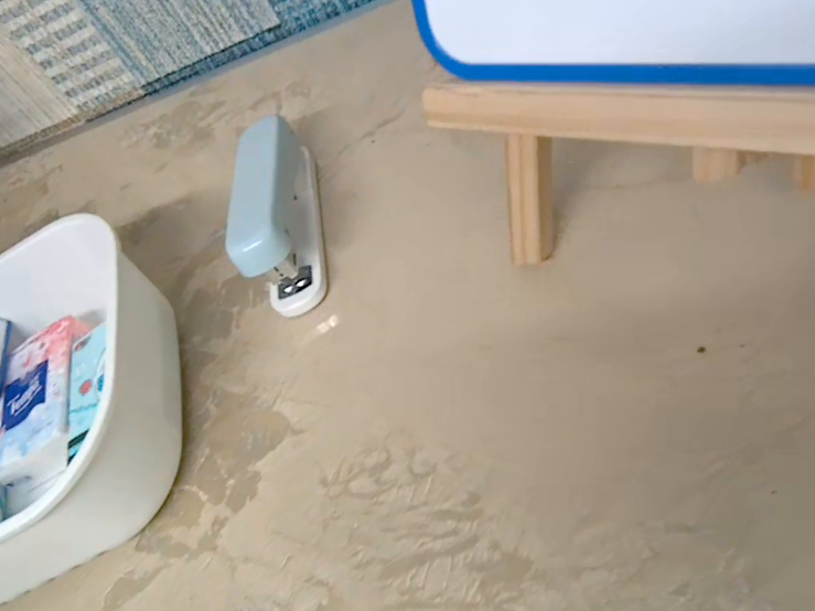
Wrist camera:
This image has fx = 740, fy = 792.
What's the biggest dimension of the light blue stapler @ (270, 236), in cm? 9.9
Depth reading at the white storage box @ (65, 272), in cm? 41.0
